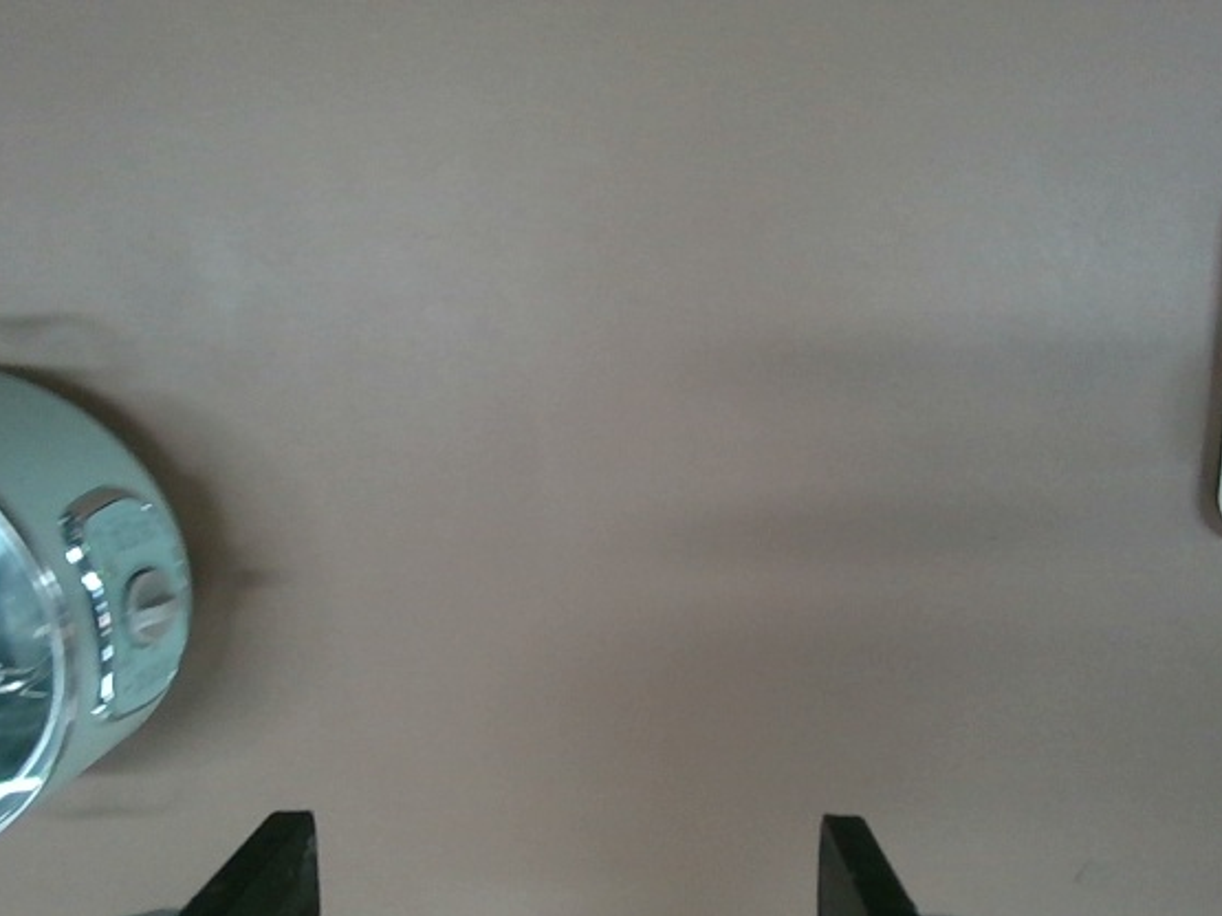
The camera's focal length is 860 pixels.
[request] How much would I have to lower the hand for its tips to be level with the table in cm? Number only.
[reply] 36.8
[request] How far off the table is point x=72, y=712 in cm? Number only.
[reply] 12.9
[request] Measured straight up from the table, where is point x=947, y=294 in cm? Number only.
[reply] 0.0
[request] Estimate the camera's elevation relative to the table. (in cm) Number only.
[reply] 51.3
